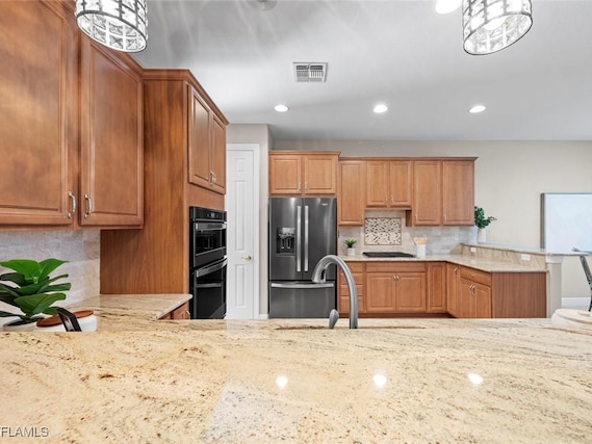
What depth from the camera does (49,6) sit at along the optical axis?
1.26 meters

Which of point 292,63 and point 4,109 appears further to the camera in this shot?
point 292,63

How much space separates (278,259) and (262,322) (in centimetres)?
276

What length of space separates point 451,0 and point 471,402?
6.78 ft

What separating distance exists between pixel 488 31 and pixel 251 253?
3.27m

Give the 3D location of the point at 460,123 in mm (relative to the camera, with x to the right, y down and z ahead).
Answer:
(2156, -1297, 3833)

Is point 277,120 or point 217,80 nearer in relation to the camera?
point 217,80

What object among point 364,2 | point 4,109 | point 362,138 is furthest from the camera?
point 362,138

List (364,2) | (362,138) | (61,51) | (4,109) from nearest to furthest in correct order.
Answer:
(4,109)
(61,51)
(364,2)
(362,138)

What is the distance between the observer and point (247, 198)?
3977 mm

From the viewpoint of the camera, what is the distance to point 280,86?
2.82 m

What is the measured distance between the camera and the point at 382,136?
14.8ft

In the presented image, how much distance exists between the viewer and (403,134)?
439 cm

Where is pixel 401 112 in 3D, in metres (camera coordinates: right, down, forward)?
(1.24, -1.29, 3.48)

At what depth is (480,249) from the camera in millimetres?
3868

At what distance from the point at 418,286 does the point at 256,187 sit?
2502 mm

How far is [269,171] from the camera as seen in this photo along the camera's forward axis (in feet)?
13.2

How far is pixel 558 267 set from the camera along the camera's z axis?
2.66 meters

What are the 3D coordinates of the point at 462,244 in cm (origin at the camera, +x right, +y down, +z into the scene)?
(250, 34, 439)

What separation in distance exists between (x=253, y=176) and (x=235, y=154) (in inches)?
14.5

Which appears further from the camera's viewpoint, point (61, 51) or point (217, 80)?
point (217, 80)

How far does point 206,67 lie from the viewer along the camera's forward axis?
2495 millimetres

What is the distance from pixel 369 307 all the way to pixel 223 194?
2377 mm
